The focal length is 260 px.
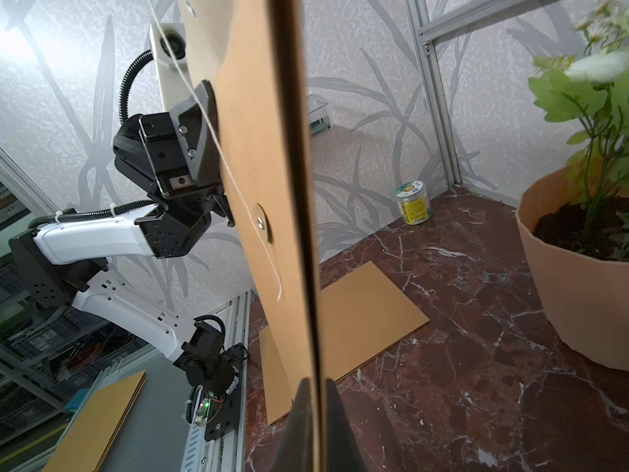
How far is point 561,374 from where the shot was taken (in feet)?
1.116

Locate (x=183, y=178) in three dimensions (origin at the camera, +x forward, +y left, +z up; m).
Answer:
(0.254, 0.125, 0.051)

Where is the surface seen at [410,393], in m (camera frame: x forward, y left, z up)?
(0.404, -0.147, -0.225)

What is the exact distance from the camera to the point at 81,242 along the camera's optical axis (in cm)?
38.0

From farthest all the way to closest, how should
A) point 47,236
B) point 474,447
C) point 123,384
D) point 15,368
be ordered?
point 15,368 > point 123,384 > point 47,236 > point 474,447

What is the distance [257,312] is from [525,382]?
1.975 feet

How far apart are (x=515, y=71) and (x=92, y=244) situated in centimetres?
77.7

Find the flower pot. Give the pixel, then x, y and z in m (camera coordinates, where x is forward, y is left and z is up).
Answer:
(599, 294), at (0.263, -0.283, -0.054)

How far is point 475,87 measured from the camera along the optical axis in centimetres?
61.0

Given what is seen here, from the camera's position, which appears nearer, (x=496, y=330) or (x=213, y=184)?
(x=213, y=184)

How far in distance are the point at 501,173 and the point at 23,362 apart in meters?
3.237

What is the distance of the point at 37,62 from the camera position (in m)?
0.573

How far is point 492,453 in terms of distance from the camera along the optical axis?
12.31 inches

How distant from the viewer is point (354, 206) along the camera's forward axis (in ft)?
2.710

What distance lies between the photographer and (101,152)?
656 mm

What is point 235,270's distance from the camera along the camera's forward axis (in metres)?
0.835

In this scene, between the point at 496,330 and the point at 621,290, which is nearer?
the point at 621,290

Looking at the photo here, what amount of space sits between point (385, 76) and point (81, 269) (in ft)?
2.519
